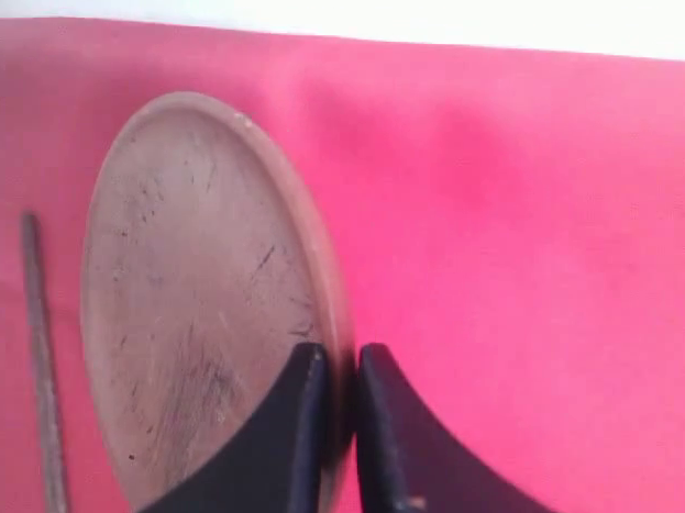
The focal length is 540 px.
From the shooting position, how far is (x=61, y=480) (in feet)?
0.93

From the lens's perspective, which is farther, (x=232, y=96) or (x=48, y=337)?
(x=48, y=337)

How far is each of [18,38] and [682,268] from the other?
309 mm

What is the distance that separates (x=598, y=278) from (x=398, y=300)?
65 millimetres

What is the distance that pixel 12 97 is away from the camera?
277 millimetres

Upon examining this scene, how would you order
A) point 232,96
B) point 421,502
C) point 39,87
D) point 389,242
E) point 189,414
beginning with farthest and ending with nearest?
point 39,87
point 232,96
point 389,242
point 189,414
point 421,502

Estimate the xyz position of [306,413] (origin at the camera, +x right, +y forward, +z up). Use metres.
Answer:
(-0.006, 0.087, -0.025)

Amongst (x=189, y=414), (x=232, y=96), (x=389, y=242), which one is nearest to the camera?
(x=189, y=414)

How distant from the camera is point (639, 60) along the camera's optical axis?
0.16 metres

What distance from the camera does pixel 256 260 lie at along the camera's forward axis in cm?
13.8

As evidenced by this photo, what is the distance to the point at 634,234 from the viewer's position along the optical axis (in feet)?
0.55

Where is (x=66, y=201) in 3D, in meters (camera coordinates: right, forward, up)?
(-0.136, 0.268, 0.027)

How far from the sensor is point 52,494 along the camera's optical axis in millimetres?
285

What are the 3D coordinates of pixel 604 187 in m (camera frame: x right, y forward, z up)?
(0.081, 0.168, 0.021)

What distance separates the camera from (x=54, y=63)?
263 millimetres

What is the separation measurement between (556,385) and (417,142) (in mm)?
92

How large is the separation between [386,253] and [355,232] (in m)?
0.01

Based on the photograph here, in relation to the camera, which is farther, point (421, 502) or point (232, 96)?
point (232, 96)

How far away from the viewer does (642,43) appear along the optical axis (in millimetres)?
161

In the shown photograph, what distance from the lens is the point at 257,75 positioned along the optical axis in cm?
21.6

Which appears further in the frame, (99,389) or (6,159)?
(6,159)

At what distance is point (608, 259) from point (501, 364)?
47mm

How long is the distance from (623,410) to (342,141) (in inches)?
5.04
